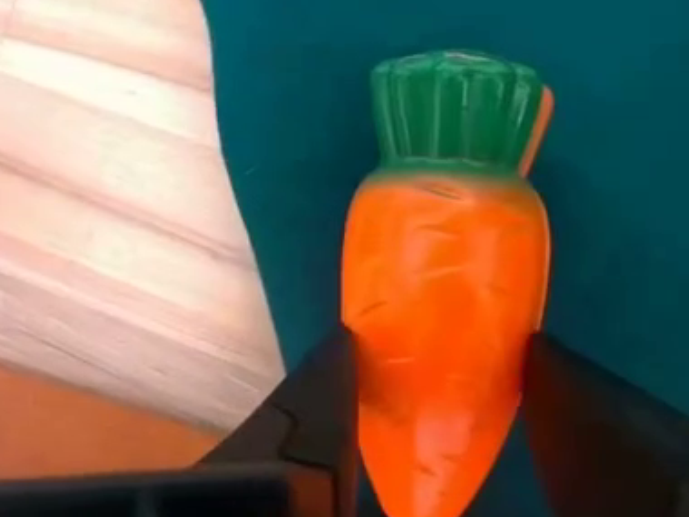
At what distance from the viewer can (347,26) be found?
12.5cm

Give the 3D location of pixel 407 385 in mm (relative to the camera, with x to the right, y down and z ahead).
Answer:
(11, 21, 99)

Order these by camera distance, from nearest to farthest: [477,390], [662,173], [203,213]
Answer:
[477,390] < [662,173] < [203,213]

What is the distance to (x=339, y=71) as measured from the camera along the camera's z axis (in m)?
0.125

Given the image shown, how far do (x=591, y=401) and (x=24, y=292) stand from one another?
132 mm

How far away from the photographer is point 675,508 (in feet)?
0.194

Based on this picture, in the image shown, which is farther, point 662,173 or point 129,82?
point 129,82

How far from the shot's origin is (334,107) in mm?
125

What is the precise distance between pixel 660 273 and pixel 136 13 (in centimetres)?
13.3

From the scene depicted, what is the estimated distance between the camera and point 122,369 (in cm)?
14.4

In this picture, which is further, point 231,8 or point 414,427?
point 231,8

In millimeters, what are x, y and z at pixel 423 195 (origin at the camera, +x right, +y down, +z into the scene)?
(13, -11, 97)

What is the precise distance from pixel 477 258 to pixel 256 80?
0.063m

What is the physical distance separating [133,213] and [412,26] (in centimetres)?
7.8

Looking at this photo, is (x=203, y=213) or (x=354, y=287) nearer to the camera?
(x=354, y=287)

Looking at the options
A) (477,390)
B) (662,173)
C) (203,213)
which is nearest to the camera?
(477,390)

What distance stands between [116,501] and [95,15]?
139 mm

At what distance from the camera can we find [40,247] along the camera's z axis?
0.147 meters

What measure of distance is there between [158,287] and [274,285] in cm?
3.3

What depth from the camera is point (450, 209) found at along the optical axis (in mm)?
96

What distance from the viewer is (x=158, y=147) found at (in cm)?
14.2

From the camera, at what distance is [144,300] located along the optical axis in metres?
0.143

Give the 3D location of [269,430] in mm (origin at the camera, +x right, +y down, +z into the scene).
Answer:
(-9, 20, 68)
